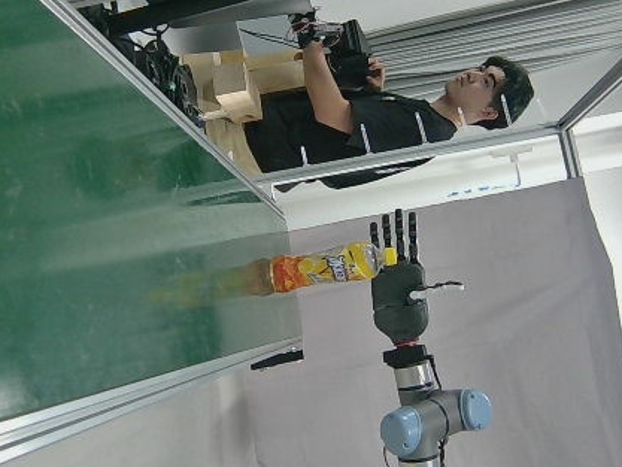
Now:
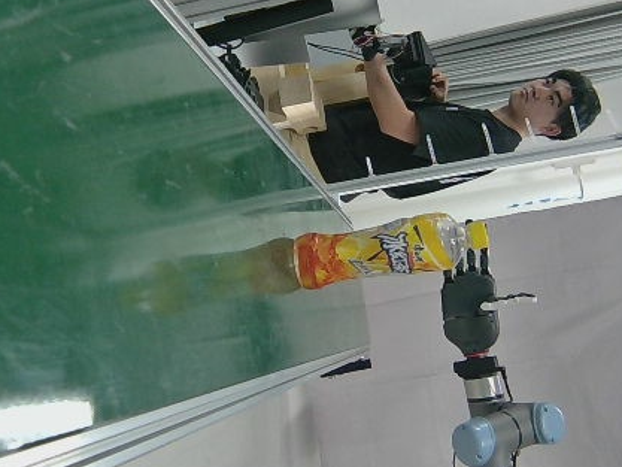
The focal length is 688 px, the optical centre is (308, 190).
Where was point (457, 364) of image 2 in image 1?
[386, 354]
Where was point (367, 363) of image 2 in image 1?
[299, 354]
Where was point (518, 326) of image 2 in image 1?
[449, 313]
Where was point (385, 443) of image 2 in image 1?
[320, 434]
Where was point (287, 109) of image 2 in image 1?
[221, 98]
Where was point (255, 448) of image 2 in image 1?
[181, 444]
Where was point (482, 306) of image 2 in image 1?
[411, 295]
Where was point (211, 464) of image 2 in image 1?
[129, 464]
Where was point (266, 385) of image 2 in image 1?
[161, 385]
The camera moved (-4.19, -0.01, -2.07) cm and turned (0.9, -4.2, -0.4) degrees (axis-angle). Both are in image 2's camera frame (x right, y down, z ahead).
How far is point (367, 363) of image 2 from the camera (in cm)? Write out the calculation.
Match in image 1: (299, 354)
Lens distortion: small
Without the rotation = (299, 354) rotated by (-0.9, 4.2, 0.4) degrees = (348, 366)
Disparity in x = 348 - 367 = -19 px
Pixels from centre = 348 - 308 = 40 px
Depth = (focal length × move right - pixels from centre × move ahead) / disparity = (688 × (-4.19) - 40 × (-2.07)) / (-19) = (-2882.72 - (-82.8)) / (-19) = -2799.92 / (-19) = 147.4 cm
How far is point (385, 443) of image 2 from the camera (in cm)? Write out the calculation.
Match in image 1: (320, 434)
Lens distortion: small
Without the rotation = (320, 434) rotated by (-0.9, 4.2, 0.4) degrees = (369, 447)
Disparity in x = 369 - 385 = -16 px
Pixels from centre = 369 - 308 = 61 px
Depth = (focal length × move right - pixels from centre × move ahead) / disparity = (688 × (-4.19) - 61 × (-2.07)) / (-16) = (-2882.72 - (-126.27)) / (-16) = -2756.45 / (-16) = 172.3 cm
